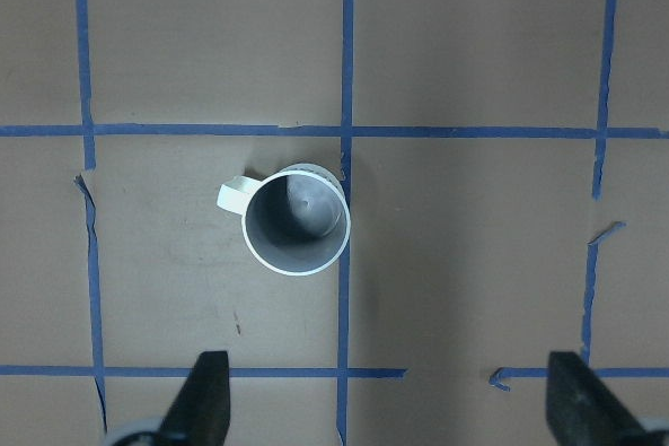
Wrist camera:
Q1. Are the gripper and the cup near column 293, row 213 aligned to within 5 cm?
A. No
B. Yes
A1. A

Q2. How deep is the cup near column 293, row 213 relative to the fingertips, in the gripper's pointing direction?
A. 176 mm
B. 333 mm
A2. B

